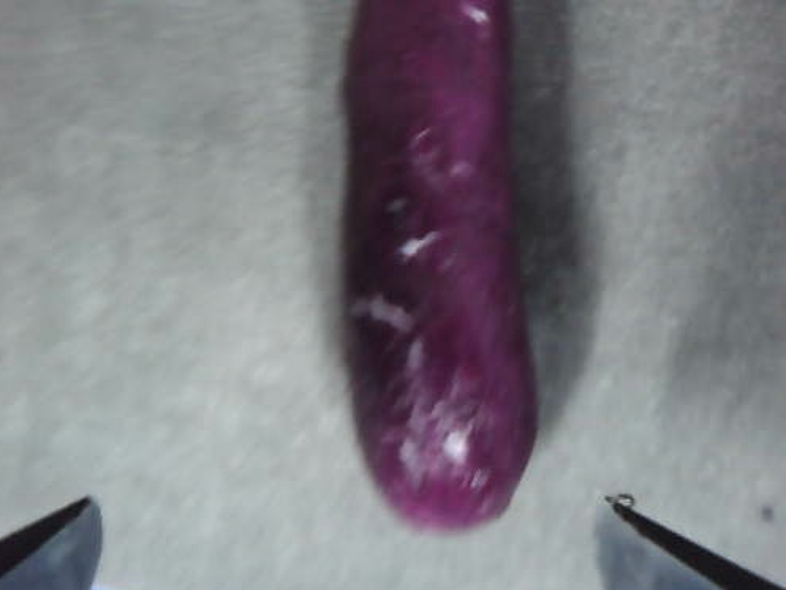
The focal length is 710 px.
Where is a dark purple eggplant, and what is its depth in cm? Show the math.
Location: (440, 359)
Edges: (346, 268), (516, 256)
Size in the image = √((516 − 346)² + (268 − 256)²) = 170 px
Actual size ≈ 3.4 cm
Depth = focal length × actual size ÷ size in the image = 710 × 3.4 ÷ 170 = 14.2 cm
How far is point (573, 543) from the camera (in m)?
0.127
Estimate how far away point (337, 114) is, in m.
0.170
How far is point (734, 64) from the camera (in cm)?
14.6
